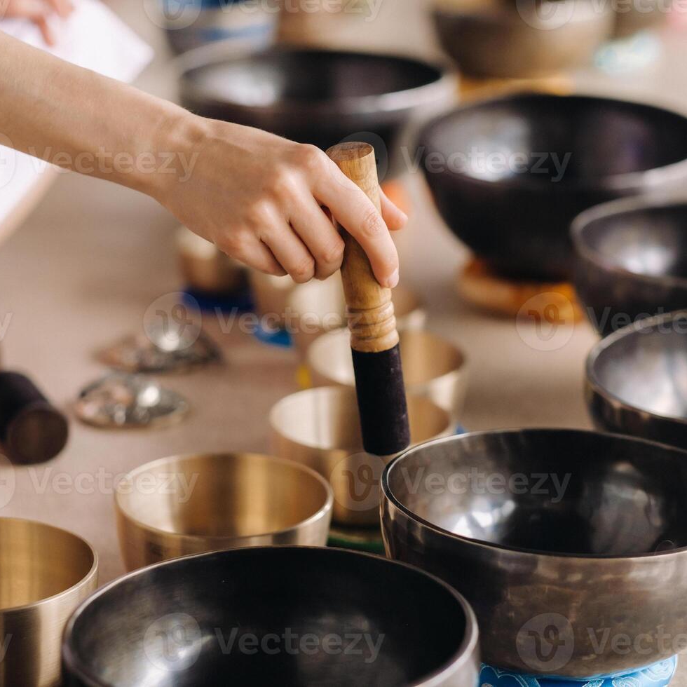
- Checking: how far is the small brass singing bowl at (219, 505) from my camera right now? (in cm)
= 107.5
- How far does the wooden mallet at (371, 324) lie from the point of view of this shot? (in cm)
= 92.2
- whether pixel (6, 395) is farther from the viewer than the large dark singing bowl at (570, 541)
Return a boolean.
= true
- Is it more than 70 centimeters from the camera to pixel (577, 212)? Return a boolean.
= true
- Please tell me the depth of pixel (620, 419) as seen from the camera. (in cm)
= 102.0
